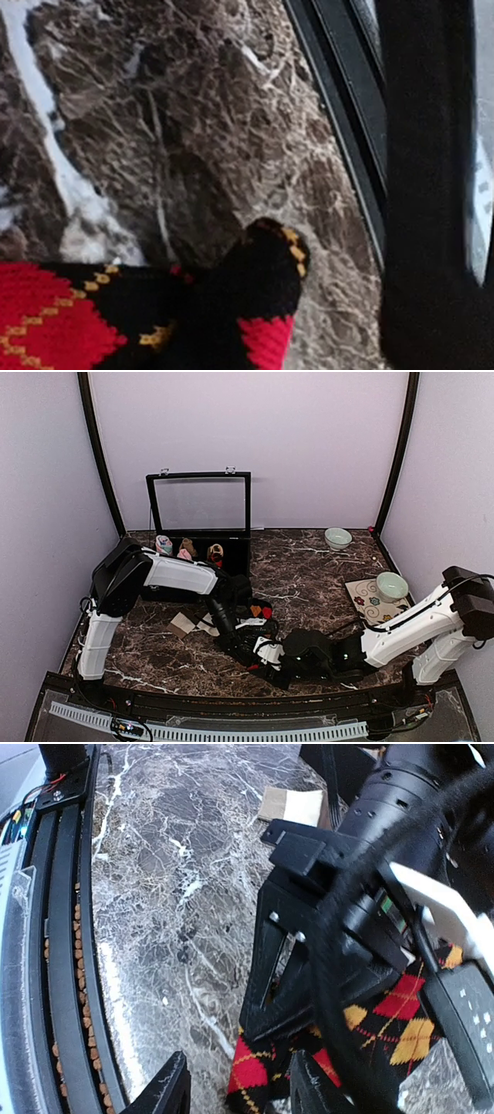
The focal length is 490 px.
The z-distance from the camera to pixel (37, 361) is 7.9 centimeters.
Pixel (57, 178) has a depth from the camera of 10.0 centimeters.
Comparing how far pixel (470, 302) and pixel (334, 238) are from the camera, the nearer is pixel (470, 302).
